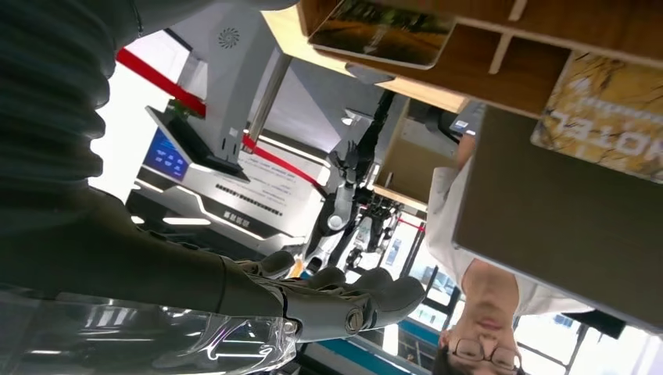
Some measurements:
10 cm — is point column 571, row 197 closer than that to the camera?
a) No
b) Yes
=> a)
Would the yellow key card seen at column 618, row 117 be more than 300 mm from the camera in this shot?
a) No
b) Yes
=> a)
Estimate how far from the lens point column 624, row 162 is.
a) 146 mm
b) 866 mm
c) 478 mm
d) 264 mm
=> a)
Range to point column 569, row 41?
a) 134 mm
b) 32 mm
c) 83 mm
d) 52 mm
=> a)
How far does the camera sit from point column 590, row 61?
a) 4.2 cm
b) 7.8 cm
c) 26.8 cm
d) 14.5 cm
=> d)
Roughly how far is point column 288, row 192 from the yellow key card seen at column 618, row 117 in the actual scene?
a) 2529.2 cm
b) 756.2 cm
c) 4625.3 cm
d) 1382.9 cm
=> b)
